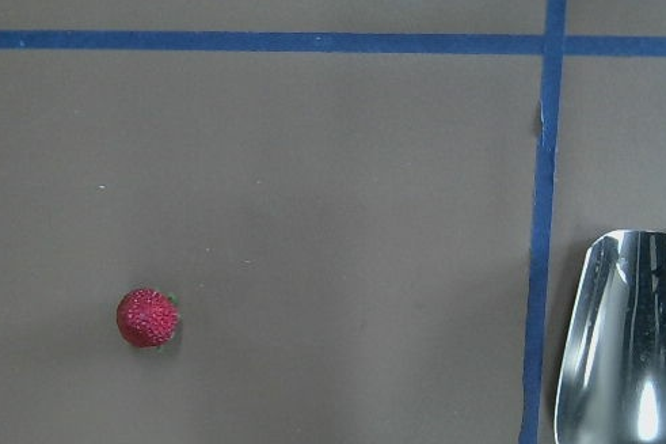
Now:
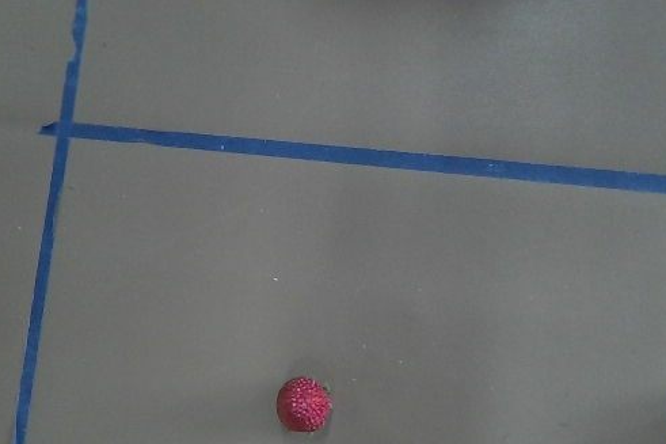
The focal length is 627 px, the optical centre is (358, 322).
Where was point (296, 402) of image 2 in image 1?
[132, 313]
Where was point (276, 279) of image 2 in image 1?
[102, 186]
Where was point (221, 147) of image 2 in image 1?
[21, 43]
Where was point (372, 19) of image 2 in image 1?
out of view
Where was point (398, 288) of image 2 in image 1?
[235, 182]
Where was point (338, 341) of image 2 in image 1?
[179, 247]
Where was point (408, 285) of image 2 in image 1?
[246, 178]
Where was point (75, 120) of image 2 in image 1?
out of view
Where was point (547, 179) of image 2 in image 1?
[378, 49]
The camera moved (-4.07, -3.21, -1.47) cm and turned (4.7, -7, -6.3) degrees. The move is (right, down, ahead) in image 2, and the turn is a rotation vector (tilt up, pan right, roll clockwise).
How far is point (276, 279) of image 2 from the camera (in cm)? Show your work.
In image 1: (102, 186)
Lens distortion: small
Corrected for the turn = (102, 186) rotated by (-4.7, 7, 6.3) degrees = (203, 222)
Disparity in x = 203 - 276 = -73 px
Pixels from centre = 203 - 358 = -155 px
Depth = (focal length · move right - pixels from centre · move ahead) / disparity = (627 · (-4.07) - (-155) · (-1.47)) / (-73) = (-2551.89 - 227.85) / (-73) = -2779.74 / (-73) = 38.1 cm
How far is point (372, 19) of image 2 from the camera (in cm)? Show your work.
In image 1: out of view, so can't triangulate
Estimated depth ≈ 37.4 cm
